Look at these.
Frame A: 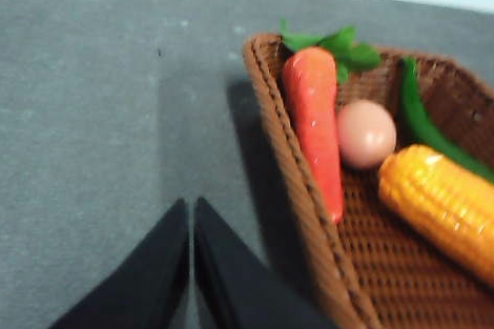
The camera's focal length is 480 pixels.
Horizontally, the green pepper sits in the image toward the right.
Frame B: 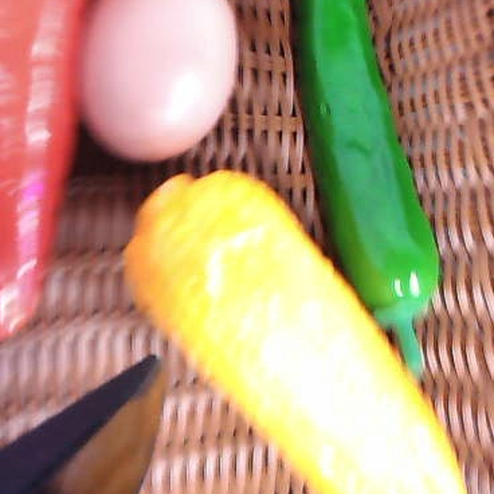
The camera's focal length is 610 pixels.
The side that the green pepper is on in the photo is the right.
